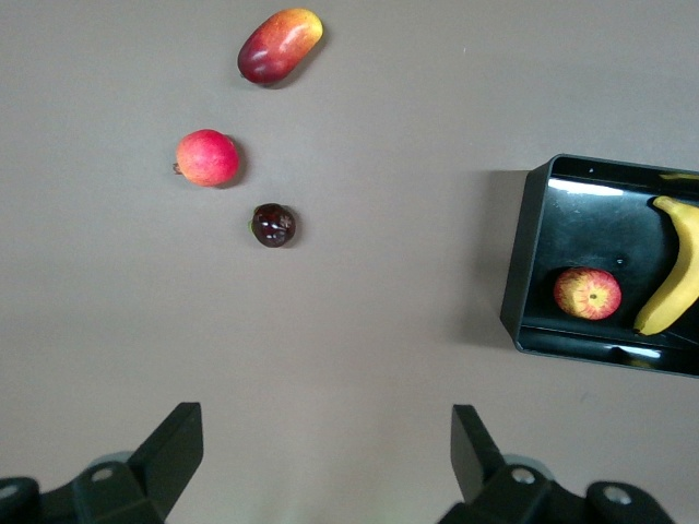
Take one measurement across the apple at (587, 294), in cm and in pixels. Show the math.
Physical span ≈ 6.7 cm
Opposite edges: (587, 268), (587, 319)
Apparent span = 319 - 268 = 51 px
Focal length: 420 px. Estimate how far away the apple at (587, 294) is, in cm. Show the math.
Distance = focal length * physical span / apparent span = 420 * 6.7 / 51 = 55.2 cm
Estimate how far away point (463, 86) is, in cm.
57.5
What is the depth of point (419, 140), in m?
0.59
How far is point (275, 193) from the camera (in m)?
0.61
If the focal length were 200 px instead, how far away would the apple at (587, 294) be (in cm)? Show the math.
Distance = focal length * physical span / apparent span = 200 * 6.7 / 51 = 26.3 cm
